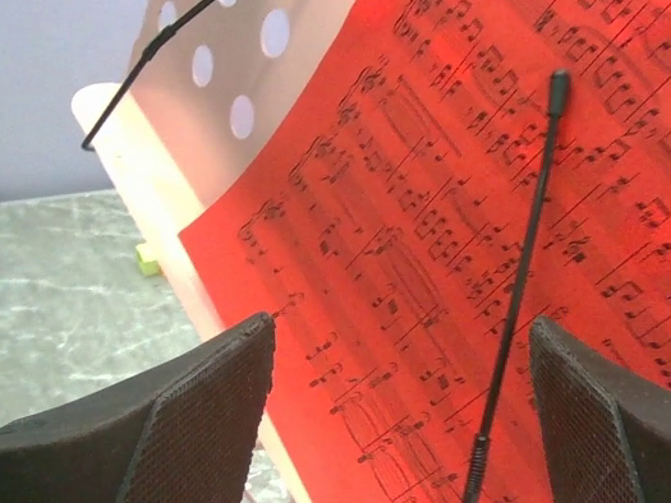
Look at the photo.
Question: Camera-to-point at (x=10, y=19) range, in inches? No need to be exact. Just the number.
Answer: 29

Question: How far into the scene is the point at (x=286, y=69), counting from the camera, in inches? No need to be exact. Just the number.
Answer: 9

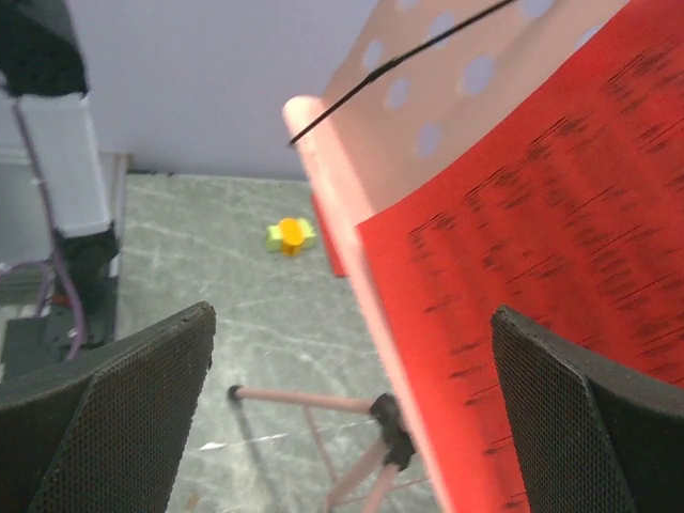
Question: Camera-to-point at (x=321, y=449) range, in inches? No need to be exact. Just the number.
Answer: 25

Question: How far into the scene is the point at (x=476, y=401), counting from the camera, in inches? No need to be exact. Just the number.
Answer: 8

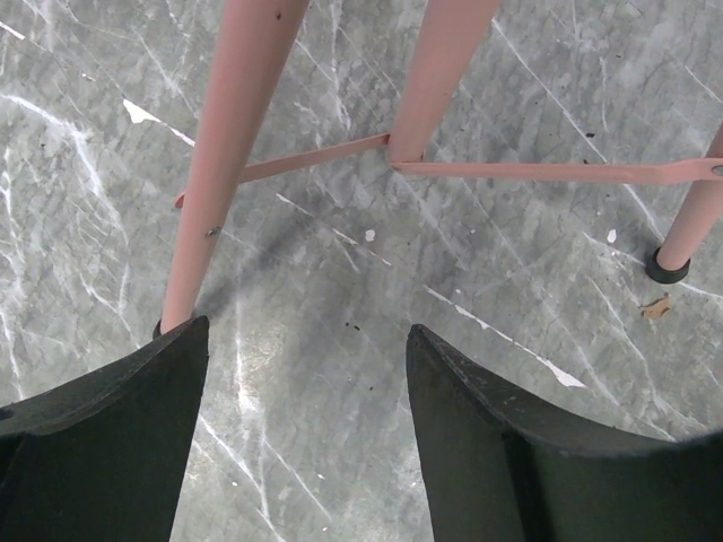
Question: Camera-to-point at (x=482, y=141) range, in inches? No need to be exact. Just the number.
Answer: 12

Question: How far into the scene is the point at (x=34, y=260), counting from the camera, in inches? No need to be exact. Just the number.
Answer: 11

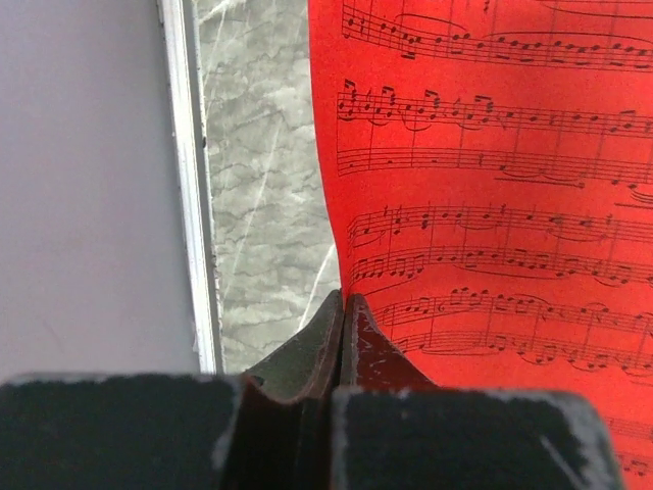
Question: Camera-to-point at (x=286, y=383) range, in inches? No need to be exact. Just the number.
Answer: 3

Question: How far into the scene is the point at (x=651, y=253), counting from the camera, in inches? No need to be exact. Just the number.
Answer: 6

